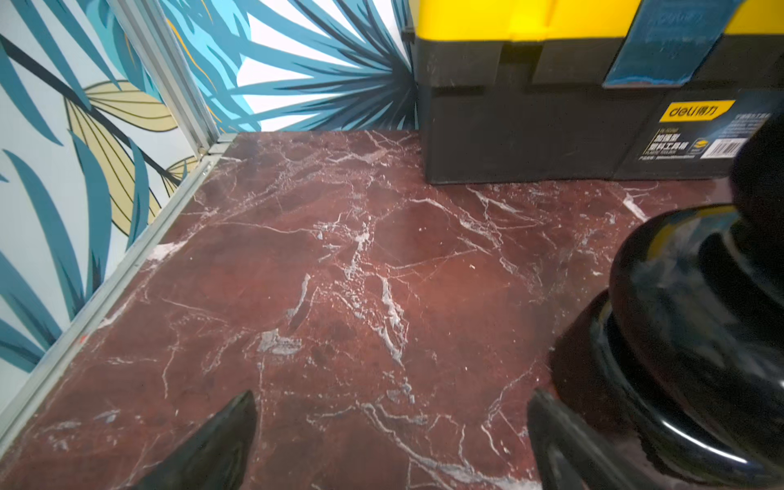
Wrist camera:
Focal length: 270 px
**What horizontal-and-vertical displacement aligns the gripper with the toolbox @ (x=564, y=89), in centimeters? Tell me briefly.**
14.0 cm to the right and 9.3 cm up.

**Quick sanity check: is the cut-off yellow logo @ (x=700, y=109) closer than 60 cm to the end effector tips? (Y/N)**
Y.

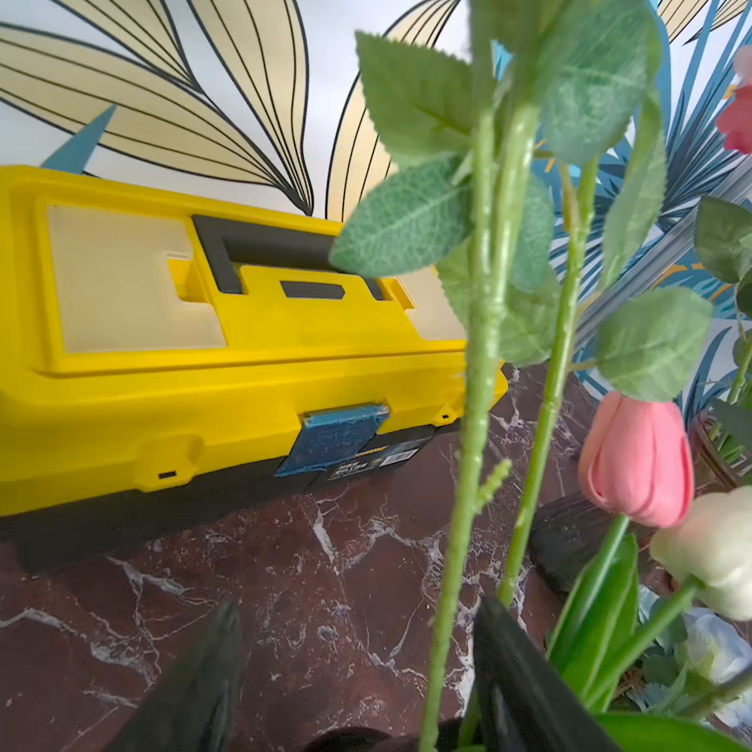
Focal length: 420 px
**What horizontal-and-vertical displacement aligns the gripper with the toolbox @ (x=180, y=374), in centimeters? Tell me briefly.**
8.1 cm to the left and 0.1 cm up.

**Quick sanity check: is the green stem @ (x=681, y=599) closer than 20 cm to the end effector tips? (Y/N)**
Y.

